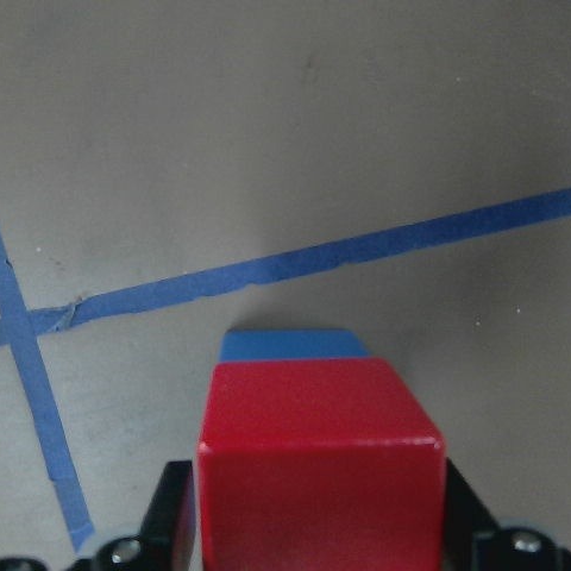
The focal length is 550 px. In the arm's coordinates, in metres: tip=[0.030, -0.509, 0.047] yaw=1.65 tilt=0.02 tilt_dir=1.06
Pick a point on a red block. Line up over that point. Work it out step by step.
Red block: pixel (319, 477)
Spot straight below the gripper: (294, 420)
Offset right in the image: about -0.001 m
Offset up in the image: about 0.026 m (measured in the arm's xy plane; from this camera angle, the point appears below the landing spot)
Image right, in the arm's axes = (cos(yaw), sin(yaw)) = (cos(1.65), sin(1.65)) = (-0.079, 0.997)
Image up, in the arm's axes = (-sin(yaw), cos(yaw)) = (-0.997, -0.079)
Move = offset right * image right + offset up * image up = -0.001 * (-0.079, 0.997) + 0.026 * (-0.997, -0.079) = (-0.026, -0.003) m
Target = tip + move = (0.030, -0.509) + (-0.026, -0.003) = (0.004, -0.512) m
Distance to move = sqrt((-0.026)^2 + (-0.003)^2) = 0.026 m
Lined up before moving (within 0.02 m)? 0.026 >= 0.02, so no
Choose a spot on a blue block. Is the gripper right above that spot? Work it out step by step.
Blue block: pixel (293, 344)
Spot straight below the gripper: (294, 420)
Offset right in the image: about -0.001 m
Offset up in the image: about 0.034 m
Image right, in the arm's axes = (cos(yaw), sin(yaw)) = (cos(1.65), sin(1.65)) = (-0.079, 0.997)
Image up, in the arm's axes = (-sin(yaw), cos(yaw)) = (-0.997, -0.079)
Move = offset right * image right + offset up * image up = -0.001 * (-0.079, 0.997) + 0.034 * (-0.997, -0.079) = (-0.034, -0.004) m
Target = tip + move = (0.030, -0.509) + (-0.034, -0.004) = (-0.004, -0.513) m
Distance to move = sqrt((-0.034)^2 + (-0.004)^2) = 0.034 m
Lined up (within 0.02 m)? 0.034 >= 0.02, so no
